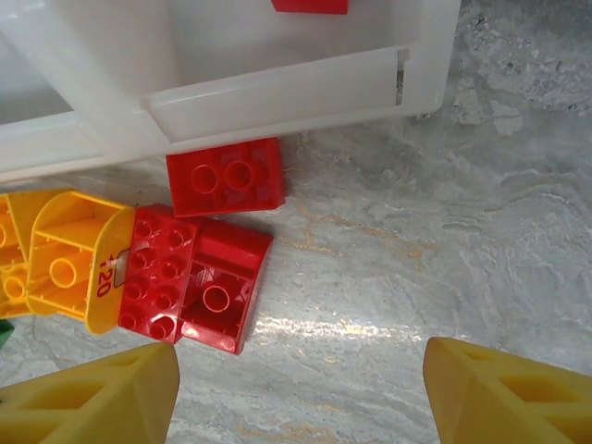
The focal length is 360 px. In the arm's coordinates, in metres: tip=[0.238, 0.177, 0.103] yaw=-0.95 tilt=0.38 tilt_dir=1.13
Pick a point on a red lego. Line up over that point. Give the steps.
Red lego: pixel (231, 178)
Going straight down, the gripper lands at: (333, 273)
Gap right in the image ≈ -0.041 m
Gap up in the image ≈ 0.047 m
Image right, in the arm's axes = (cos(yaw), sin(yaw)) = (cos(-0.95), sin(-0.95)) = (0.582, -0.813)
Image up, in the arm's axes = (-sin(yaw), cos(yaw)) = (0.813, 0.582)
Move = gap right * image right + gap up * image up = -0.041 * (0.582, -0.813) + 0.047 * (0.813, 0.582) = (0.014, 0.061) m
New position = tip + move = (0.238, 0.177) + (0.014, 0.061) = (0.252, 0.238) m
Distance to move = sqrt(0.014^2 + 0.061^2) = 0.063 m
Lined up to begin with (within 0.02 m)? 0.063 >= 0.02, so no
